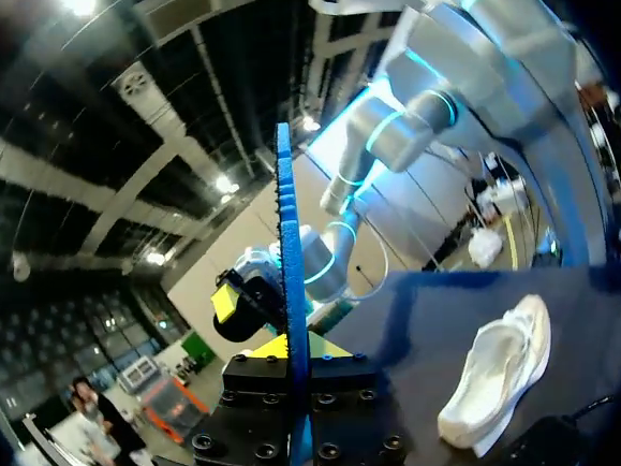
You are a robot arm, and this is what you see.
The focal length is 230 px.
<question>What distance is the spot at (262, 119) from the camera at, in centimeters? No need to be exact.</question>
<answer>About 591 cm from the camera.</answer>
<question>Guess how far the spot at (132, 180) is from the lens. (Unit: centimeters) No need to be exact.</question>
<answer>About 403 cm from the camera.</answer>
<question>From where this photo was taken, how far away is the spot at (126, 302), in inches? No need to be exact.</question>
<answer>Estimated at 236 in.</answer>
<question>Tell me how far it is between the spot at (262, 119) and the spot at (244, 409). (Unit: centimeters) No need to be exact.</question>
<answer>I'd say 688 cm.</answer>
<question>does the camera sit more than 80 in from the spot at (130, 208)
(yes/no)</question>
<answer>Yes</answer>
